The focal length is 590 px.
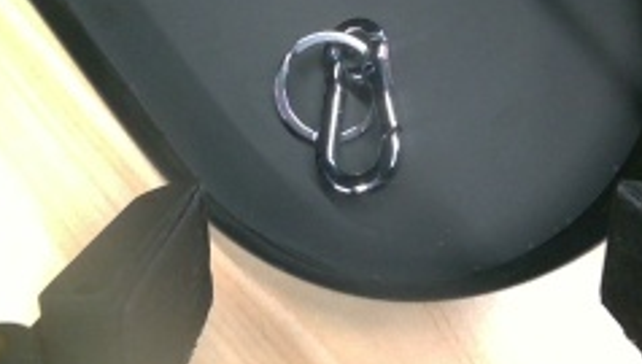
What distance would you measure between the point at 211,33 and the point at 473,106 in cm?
7.8

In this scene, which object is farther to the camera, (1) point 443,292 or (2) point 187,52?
(2) point 187,52

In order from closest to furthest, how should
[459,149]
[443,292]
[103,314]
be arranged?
[103,314], [443,292], [459,149]

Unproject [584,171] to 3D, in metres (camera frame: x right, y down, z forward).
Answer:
(0.076, -0.003, 0.164)

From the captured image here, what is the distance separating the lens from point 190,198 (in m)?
0.094

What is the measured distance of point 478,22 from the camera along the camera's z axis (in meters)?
0.167

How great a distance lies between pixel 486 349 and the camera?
0.162 m

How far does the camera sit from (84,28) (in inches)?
6.71

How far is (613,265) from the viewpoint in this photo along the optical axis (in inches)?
3.72

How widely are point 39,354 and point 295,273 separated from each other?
0.307ft

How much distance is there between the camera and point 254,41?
169 mm

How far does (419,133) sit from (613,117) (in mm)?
57

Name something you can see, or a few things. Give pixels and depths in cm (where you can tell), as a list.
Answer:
- silver carabiner keyring [346,103]
- black oval metal tray [594,22]: 16.6 cm

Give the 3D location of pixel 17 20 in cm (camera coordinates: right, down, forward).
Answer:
(-8.6, -4.6, 17.1)

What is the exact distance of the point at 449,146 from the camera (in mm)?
166

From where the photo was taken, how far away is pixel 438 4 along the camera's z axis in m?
0.168

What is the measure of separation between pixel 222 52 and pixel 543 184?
0.325 feet

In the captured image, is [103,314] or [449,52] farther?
[449,52]
